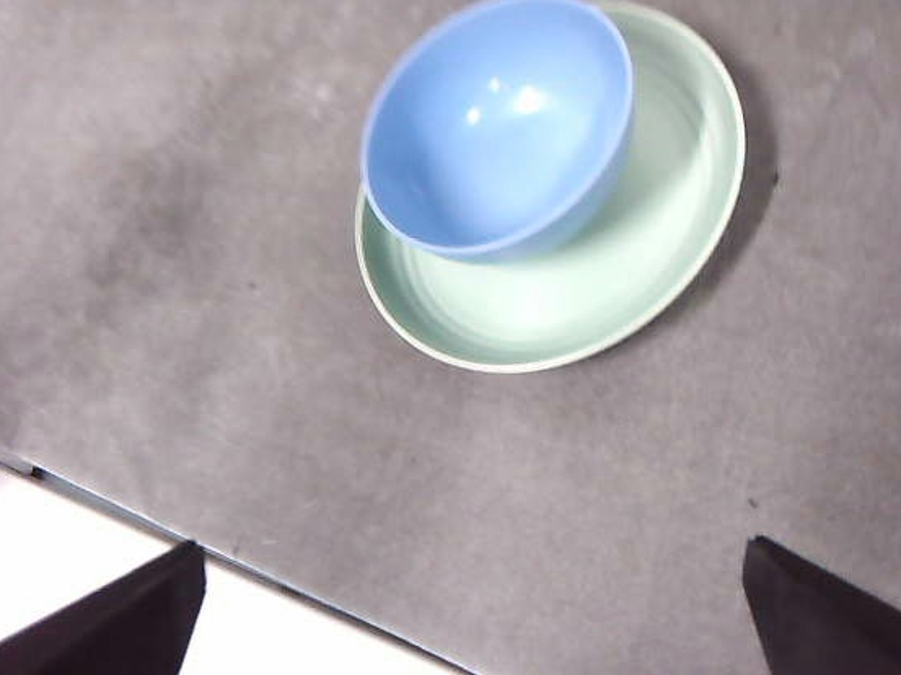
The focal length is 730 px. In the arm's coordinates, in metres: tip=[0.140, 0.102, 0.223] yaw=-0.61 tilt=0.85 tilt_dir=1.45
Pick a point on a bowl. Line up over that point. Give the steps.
Bowl: pixel (494, 119)
Where the gripper would land: (712, 621)
Gap right in the image ≈ -0.085 m
Gap up in the image ≈ 0.259 m
Image right, in the arm's axes = (cos(yaw), sin(yaw)) = (cos(-0.61), sin(-0.61)) = (0.820, -0.573)
Image up, in the arm's axes = (-sin(yaw), cos(yaw)) = (0.573, 0.820)
Move = gap right * image right + gap up * image up = -0.085 * (0.820, -0.573) + 0.259 * (0.573, 0.820) = (0.079, 0.261) m
Goal = tip + move = (0.140, 0.102) + (0.079, 0.261) = (0.219, 0.363) m
Distance to move = sqrt(0.079^2 + 0.261^2) = 0.273 m
Lined up before moving (within 0.02 m)? 0.273 >= 0.02, so no
